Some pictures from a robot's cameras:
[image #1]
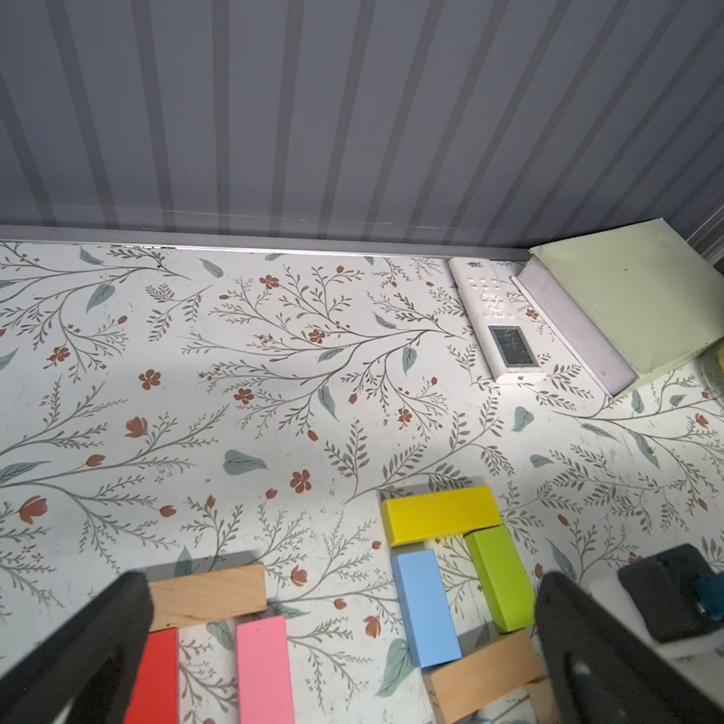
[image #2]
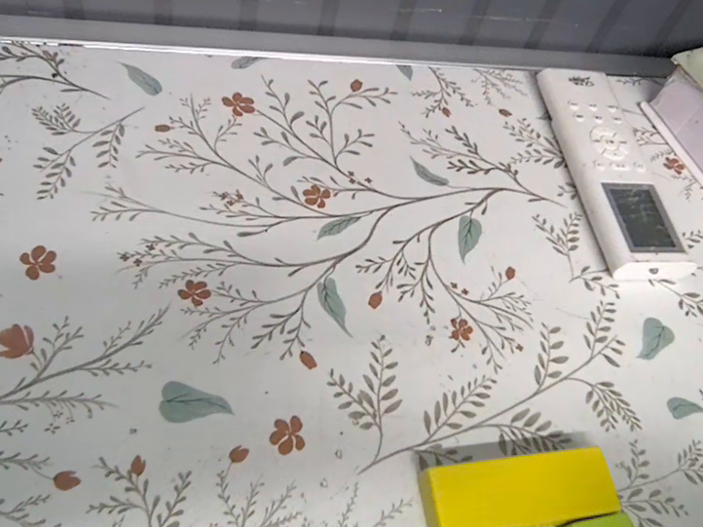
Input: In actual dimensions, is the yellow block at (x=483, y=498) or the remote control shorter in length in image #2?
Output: The yellow block.
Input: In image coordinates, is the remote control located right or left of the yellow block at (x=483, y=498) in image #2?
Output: Right.
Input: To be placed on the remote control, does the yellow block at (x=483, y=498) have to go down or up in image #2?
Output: Up.
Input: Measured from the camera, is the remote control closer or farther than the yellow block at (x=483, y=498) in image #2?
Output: Farther.
